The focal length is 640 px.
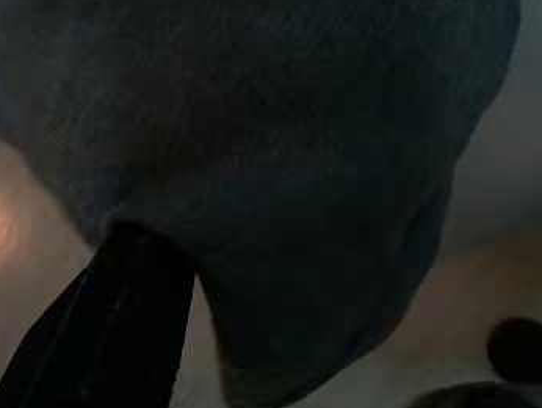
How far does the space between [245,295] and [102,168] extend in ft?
0.095

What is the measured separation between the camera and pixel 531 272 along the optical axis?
602 millimetres

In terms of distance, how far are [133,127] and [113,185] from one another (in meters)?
0.010

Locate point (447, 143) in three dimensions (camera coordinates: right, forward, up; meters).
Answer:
(0.026, 0.092, 0.009)

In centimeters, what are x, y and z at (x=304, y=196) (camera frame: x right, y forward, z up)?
(0.5, 8.8, 0.1)

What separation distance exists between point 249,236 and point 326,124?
0.064 ft

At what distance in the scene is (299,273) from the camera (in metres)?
0.099

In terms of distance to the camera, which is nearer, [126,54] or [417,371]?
[126,54]

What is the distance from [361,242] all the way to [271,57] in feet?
0.111

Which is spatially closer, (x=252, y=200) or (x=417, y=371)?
(x=252, y=200)

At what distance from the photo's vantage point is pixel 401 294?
11.3 centimetres

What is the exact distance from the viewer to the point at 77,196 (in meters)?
0.096

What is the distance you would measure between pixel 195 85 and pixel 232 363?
5.8cm

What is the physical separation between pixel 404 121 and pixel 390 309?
0.140ft

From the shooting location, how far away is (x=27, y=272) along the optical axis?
0.766 metres

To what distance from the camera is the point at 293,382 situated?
0.416 feet

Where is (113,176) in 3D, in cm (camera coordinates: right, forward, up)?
(-2.1, 9.1, 0.4)

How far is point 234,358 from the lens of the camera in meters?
0.117

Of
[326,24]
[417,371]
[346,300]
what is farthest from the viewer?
[417,371]

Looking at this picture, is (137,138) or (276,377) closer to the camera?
(137,138)

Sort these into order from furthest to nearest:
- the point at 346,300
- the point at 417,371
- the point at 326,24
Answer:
the point at 417,371 → the point at 346,300 → the point at 326,24

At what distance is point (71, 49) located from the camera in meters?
0.085

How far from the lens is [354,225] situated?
9.4 centimetres
